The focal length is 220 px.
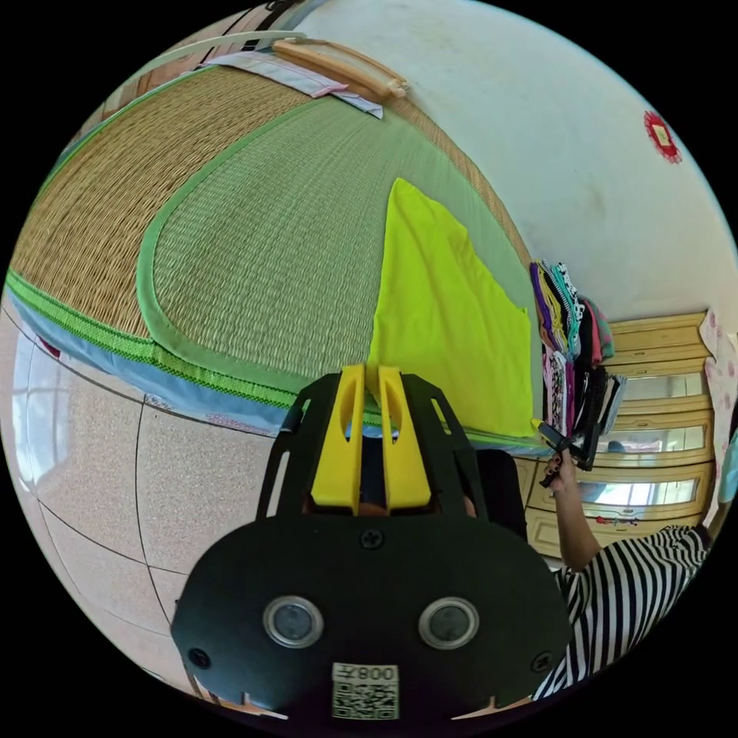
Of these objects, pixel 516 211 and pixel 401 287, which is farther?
pixel 516 211

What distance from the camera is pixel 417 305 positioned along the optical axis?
0.849 feet

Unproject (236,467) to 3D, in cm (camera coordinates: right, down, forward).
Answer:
(-46.1, 31.7, 61.0)

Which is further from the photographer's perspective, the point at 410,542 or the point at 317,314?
the point at 317,314

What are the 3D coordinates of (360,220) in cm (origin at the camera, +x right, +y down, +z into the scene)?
(-1.5, -19.4, 23.3)

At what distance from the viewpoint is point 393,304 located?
24.0 cm

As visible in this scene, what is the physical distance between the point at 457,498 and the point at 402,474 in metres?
0.020

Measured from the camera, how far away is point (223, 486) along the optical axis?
1.883 ft

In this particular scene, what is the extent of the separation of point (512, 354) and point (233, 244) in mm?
581

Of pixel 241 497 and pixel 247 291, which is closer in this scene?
pixel 247 291

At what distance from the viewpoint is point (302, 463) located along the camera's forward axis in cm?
7.1

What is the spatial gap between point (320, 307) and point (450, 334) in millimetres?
190

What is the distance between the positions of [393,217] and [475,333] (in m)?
0.229

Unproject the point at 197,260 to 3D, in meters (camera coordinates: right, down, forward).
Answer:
(-0.136, -0.088, 0.122)

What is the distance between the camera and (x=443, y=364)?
0.923 ft

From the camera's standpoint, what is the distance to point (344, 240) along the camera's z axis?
0.706 ft

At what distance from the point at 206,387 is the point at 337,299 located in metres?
0.144

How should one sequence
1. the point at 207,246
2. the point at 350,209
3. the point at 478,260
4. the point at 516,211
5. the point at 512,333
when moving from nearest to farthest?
the point at 207,246, the point at 350,209, the point at 478,260, the point at 512,333, the point at 516,211

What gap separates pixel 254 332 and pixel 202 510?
0.785 meters

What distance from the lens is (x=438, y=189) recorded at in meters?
0.373

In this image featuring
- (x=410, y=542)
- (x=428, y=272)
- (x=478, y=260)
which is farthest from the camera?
(x=478, y=260)

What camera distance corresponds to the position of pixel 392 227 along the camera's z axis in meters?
0.252

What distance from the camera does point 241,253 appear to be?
14.8 centimetres
